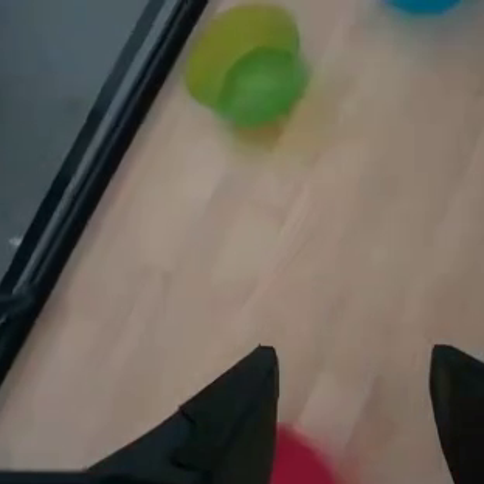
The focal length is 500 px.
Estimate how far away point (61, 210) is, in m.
0.54
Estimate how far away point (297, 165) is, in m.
0.47
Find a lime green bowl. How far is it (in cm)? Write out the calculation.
Location: (245, 69)
Opposite edges: (203, 31), (301, 94)
Apparent size = sqrt((301 - 203)^2 + (94 - 31)^2) = 117 px
Physical size: about 12.0 cm
Distance = focal length * physical size / apparent size = 500 * 12.0 / 117 = 51.3 cm
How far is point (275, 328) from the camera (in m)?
0.42
